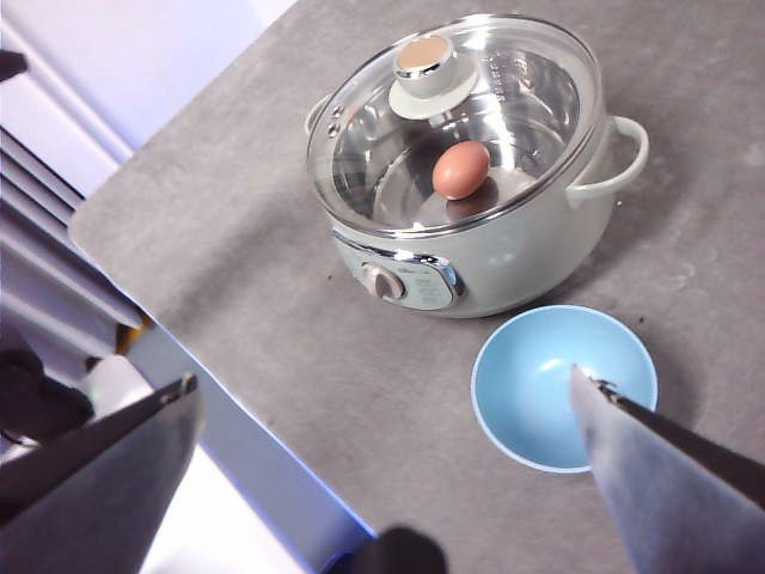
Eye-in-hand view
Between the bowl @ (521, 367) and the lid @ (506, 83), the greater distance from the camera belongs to the lid.
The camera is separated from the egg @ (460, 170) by 47 centimetres.
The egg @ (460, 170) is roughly 6 centimetres across.
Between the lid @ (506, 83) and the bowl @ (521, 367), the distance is 25 centimetres.
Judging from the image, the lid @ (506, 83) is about 23 centimetres long.
